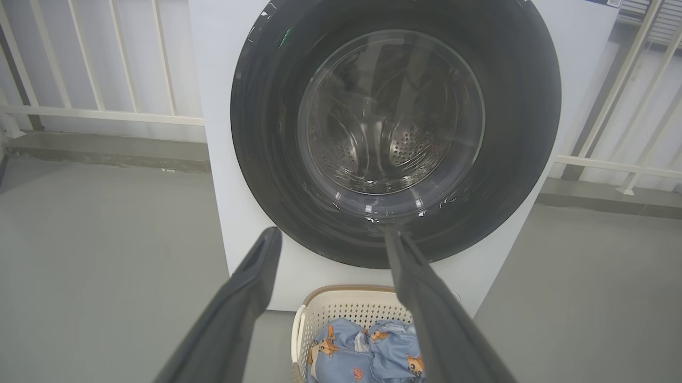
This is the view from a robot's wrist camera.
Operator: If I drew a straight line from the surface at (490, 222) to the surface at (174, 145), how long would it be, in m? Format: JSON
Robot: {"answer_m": 1.457}
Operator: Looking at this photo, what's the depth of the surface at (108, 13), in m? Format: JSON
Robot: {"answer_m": 1.001}
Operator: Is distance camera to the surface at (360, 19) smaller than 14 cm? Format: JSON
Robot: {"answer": false}
